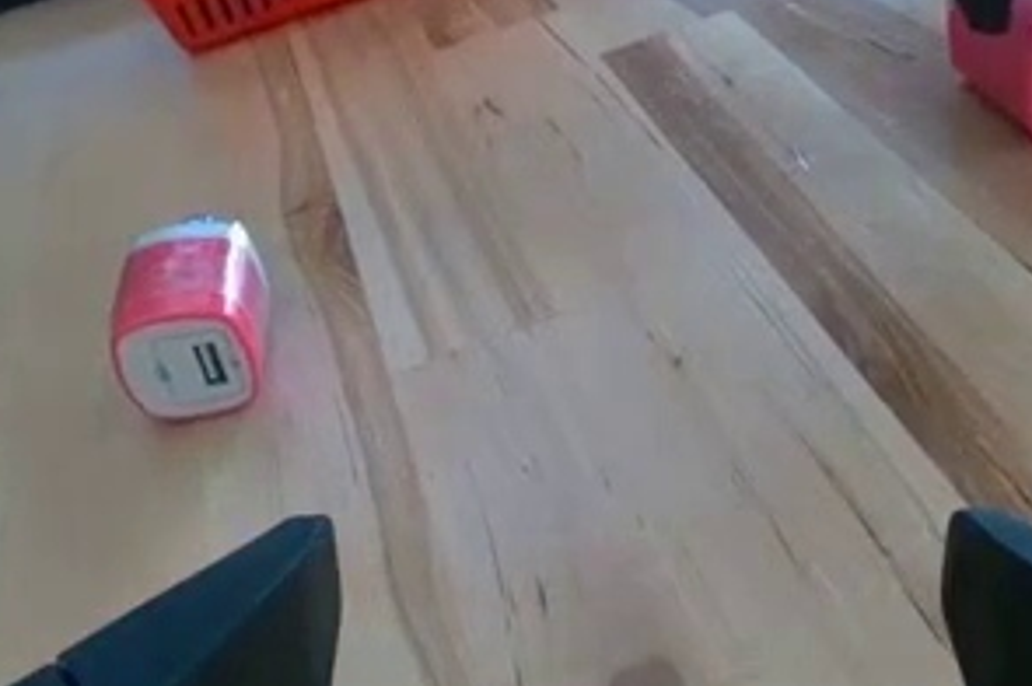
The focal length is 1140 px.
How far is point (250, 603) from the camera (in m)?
0.084
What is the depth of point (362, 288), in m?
0.280
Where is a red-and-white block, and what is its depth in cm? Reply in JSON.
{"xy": [190, 316], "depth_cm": 23.6}
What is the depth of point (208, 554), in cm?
22.3
